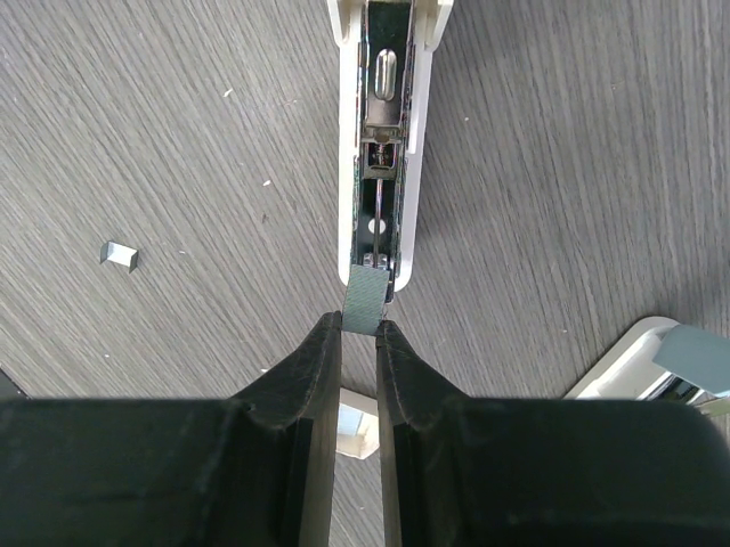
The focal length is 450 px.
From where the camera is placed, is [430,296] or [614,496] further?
[430,296]

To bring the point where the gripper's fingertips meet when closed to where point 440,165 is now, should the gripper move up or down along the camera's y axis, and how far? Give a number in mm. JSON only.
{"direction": "up", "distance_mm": 58}

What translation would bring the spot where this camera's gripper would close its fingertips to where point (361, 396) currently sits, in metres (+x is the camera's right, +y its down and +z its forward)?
(0.000, 0.042, 0.070)

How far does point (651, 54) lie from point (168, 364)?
0.24 metres

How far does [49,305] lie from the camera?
205 millimetres

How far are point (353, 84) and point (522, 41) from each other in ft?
0.20

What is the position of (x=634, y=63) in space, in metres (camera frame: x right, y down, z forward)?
(0.090, -0.070, 0.148)

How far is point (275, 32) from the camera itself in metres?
0.15

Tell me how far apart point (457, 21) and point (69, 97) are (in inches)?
5.48

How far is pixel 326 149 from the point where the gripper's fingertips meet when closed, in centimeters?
6.7

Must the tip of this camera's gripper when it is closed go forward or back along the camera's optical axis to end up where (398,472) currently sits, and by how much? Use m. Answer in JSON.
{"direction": "back", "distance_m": 0.096}

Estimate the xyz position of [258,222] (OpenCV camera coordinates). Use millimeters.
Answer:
(-44, -20, 181)

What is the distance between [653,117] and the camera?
0.16 metres

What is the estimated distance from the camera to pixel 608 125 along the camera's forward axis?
15.8 cm

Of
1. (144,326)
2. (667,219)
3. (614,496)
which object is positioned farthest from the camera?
(144,326)

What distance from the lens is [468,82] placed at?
15.3 cm

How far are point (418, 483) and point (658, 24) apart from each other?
0.16 m

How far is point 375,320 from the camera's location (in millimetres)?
145

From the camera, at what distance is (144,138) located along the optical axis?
0.544 feet

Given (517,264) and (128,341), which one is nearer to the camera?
(517,264)

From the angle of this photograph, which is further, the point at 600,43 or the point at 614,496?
the point at 600,43

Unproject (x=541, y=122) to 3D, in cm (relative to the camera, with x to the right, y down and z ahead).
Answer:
(6.2, -5.4, 15.8)

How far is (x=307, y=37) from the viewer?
0.485 feet

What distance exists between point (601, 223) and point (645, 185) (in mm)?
20

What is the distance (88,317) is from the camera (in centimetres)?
20.7

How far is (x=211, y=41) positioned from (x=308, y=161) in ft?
0.17

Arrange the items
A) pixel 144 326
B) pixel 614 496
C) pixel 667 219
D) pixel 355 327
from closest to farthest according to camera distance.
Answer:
pixel 614 496 → pixel 355 327 → pixel 667 219 → pixel 144 326
